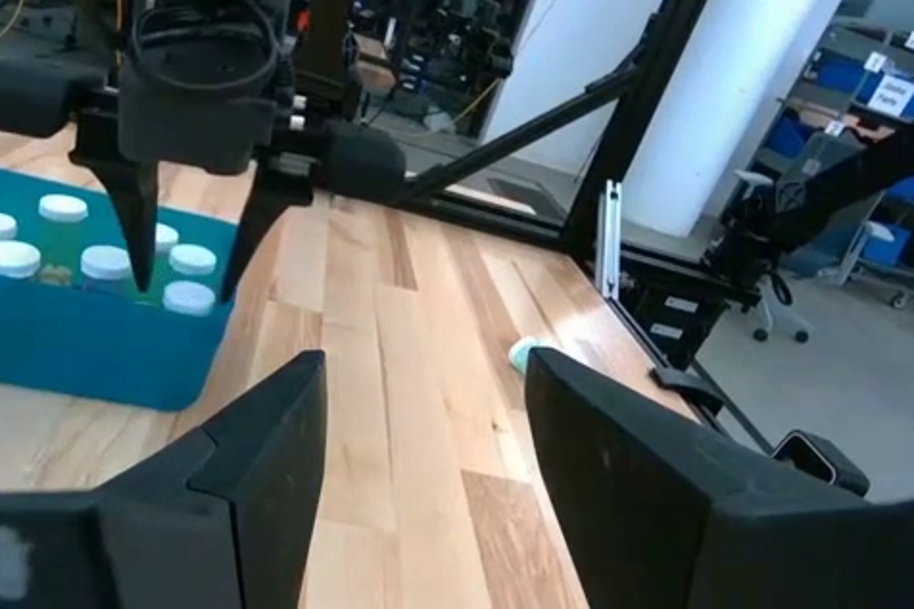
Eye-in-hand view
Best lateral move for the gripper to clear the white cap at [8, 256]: right.
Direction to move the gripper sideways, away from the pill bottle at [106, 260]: right.
